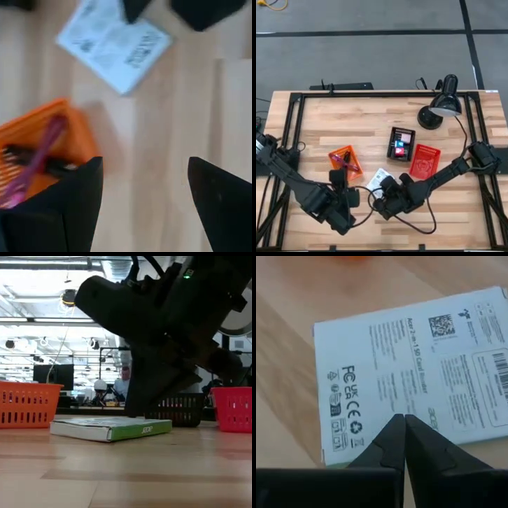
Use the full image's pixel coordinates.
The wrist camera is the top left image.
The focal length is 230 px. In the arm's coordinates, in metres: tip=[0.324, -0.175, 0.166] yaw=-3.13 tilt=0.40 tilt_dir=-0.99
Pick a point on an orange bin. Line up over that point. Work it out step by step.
Orange bin: pixel (80, 136)
Going straight down, the gripper lands at: (168, 141)
Gap right in the picture ≈ -0.093 m
Gap up in the picture ≈ 0.008 m
Picture right, in the arm's axes = (cos(yaw), sin(yaw)) = (cos(-3.13), sin(-3.13)) = (-1.000, -0.012)
Picture up, in the arm's axes = (-sin(yaw), cos(yaw)) = (0.012, -1.000)
Move = gap right × picture right + gap up × picture up = -0.093 × (-1.000, -0.012) + 0.008 × (0.012, -1.000) = (0.093, -0.007) m
Target = tip + move = (0.324, -0.175) + (0.093, -0.007) = (0.417, -0.182) m
Length of the move = √(0.093² + (-0.007)²) = 0.093 m
Already lined up (within 0.02 m)? 0.093 ≥ 0.02, so no
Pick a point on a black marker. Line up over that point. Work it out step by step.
Black marker: pixel (27, 155)
Going straight down, the gripper lands at: (168, 141)
Gap right in the picture ≈ -0.185 m
Gap up in the picture ≈ -0.019 m
Picture right, in the arm's axes = (cos(yaw), sin(yaw)) = (cos(-3.13), sin(-3.13)) = (-1.000, -0.012)
Picture up, in the arm's axes = (-sin(yaw), cos(yaw)) = (0.012, -1.000)
Move = gap right × picture right + gap up × picture up = -0.185 × (-1.000, -0.012) + (-0.019) × (0.012, -1.000) = (0.185, 0.021) m
Target = tip + move = (0.324, -0.175) + (0.185, 0.021) = (0.509, -0.154) m
Length of the move = √(0.185² + 0.021²) = 0.186 m
Already lined up (within 0.02 m)? 0.186 ≥ 0.02, so no
